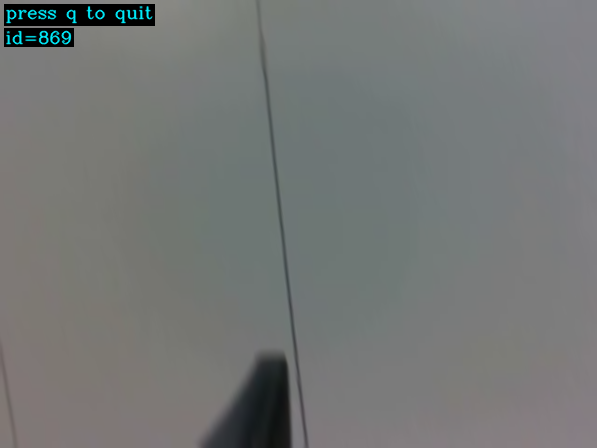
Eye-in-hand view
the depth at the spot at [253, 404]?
9.5 cm
